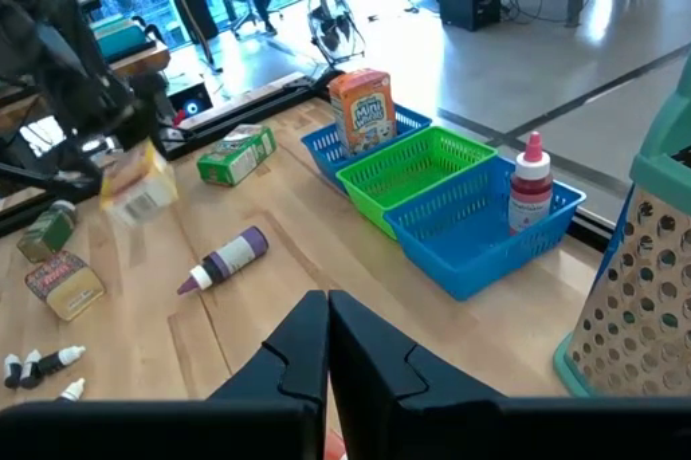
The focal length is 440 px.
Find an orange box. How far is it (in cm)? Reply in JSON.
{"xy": [358, 89], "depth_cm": 56.1}
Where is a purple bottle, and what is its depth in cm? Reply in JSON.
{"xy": [246, 248], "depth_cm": 51.6}
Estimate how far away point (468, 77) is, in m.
2.69
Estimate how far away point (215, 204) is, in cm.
66.7
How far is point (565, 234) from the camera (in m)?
0.43
